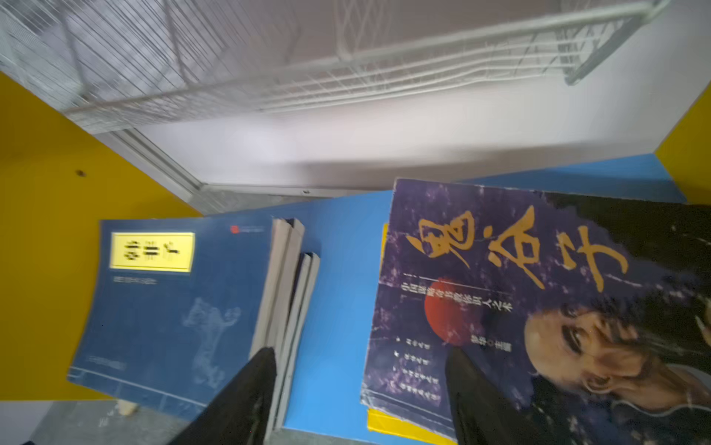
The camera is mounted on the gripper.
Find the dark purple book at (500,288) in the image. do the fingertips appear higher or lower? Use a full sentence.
In the image, the fingertips appear lower than the dark purple book at (500,288).
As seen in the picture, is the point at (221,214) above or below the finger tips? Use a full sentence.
In the picture, the point at (221,214) is above the finger tips.
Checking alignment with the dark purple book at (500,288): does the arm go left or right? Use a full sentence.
Measured against the claw, the dark purple book at (500,288) lies right.
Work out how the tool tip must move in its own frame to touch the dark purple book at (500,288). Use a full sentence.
Move the gripper 9.0 cm right, 2.1 cm down and 5.7 cm forward.
